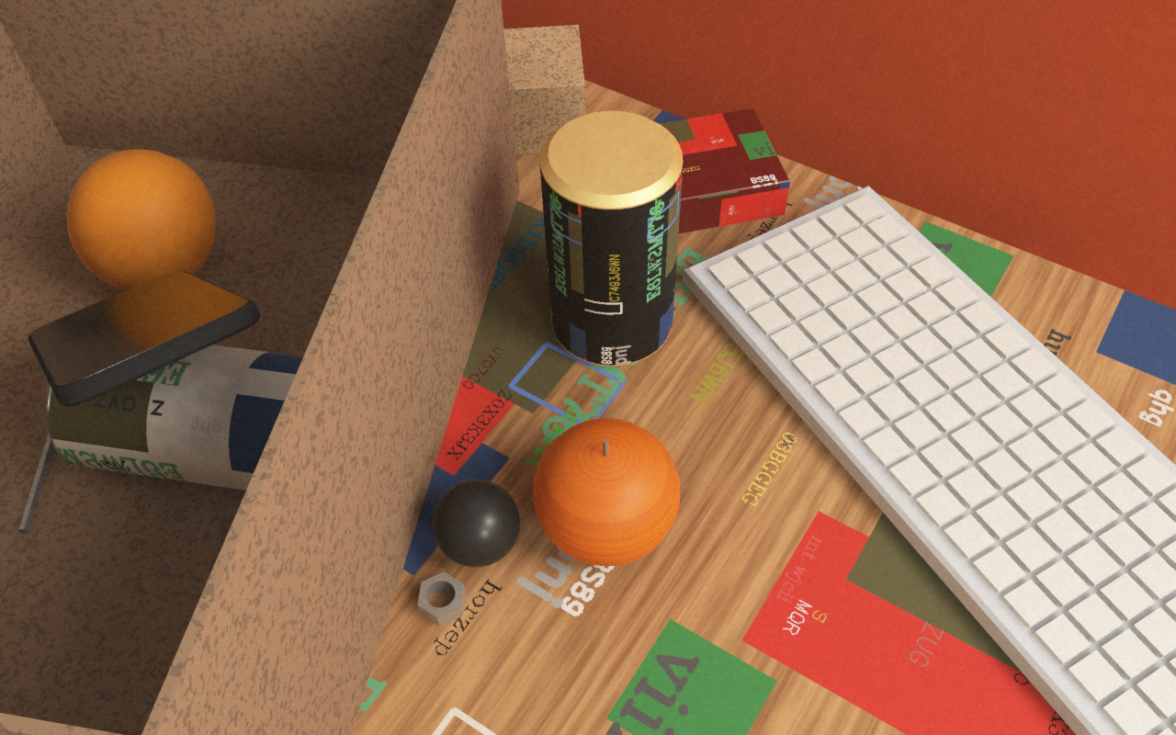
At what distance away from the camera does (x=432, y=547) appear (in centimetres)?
50.6

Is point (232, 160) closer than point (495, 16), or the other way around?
point (495, 16)

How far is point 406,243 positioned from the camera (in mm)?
443

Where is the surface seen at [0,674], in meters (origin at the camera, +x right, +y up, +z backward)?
(-0.257, -0.134, -0.468)

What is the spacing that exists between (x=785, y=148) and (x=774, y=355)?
20.57 inches

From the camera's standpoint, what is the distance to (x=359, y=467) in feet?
1.38

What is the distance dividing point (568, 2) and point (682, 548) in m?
0.71

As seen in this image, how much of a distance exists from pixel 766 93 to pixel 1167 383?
0.53 metres

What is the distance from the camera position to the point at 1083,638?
453 millimetres

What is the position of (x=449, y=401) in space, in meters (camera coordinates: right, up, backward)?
(-0.071, -0.018, -0.547)

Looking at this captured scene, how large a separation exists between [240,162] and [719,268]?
1.017 feet

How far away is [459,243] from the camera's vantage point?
0.53m

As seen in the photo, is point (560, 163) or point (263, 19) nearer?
point (560, 163)

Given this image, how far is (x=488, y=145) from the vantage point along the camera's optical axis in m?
0.56

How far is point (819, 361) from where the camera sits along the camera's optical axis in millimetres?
547

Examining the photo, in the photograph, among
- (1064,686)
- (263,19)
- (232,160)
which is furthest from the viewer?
(232,160)

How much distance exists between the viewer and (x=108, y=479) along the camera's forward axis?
52.9 cm

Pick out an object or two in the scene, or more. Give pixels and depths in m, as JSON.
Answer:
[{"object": "can", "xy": [611, 234], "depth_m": 0.487}, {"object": "box", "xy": [728, 171], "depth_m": 0.620}]
